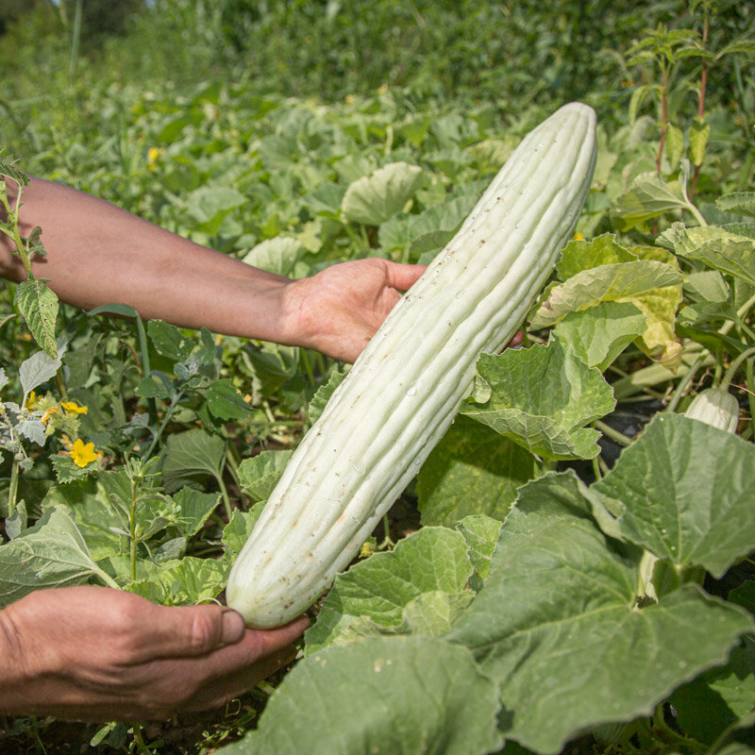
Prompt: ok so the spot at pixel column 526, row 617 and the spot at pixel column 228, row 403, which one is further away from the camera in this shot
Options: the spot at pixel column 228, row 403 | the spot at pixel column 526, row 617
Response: the spot at pixel column 228, row 403

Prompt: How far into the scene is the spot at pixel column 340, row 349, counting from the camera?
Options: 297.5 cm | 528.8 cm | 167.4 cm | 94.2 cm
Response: 94.2 cm

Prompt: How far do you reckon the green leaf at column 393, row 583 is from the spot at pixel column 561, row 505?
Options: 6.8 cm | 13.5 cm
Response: 13.5 cm

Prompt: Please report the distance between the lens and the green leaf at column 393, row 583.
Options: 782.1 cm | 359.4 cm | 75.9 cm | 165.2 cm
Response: 75.9 cm

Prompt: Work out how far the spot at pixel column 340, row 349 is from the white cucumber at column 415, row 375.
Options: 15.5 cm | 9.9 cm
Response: 15.5 cm

